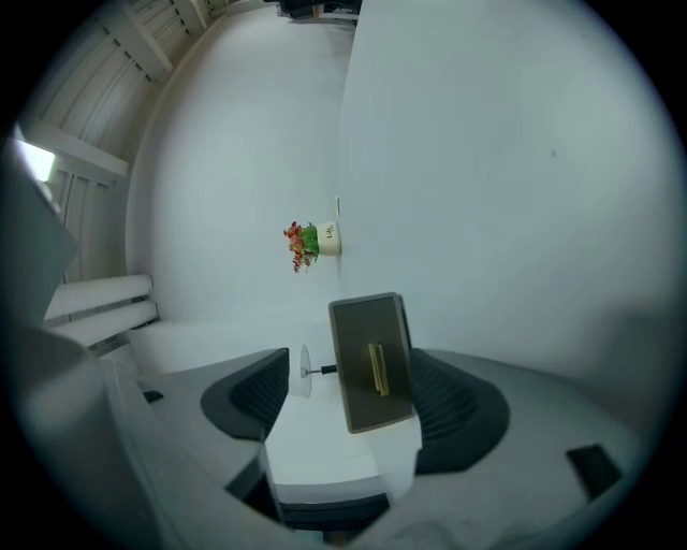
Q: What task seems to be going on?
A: A gripper seems to be picking up or moving a dark box-shaped object over a white table.
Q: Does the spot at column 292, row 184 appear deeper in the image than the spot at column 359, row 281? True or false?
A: true
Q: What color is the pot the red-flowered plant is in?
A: White
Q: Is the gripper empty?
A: No, it's holding something.
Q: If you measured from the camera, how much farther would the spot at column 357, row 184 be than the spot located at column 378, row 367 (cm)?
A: approximately 13.6 centimetres
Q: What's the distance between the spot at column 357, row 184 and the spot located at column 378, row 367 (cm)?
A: approximately 25.8 centimetres
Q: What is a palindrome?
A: A palindrome is a word or phrase that reads the same forwards and backwards.
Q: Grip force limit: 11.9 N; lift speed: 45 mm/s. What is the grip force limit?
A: The grip force limit is 11.9 N.
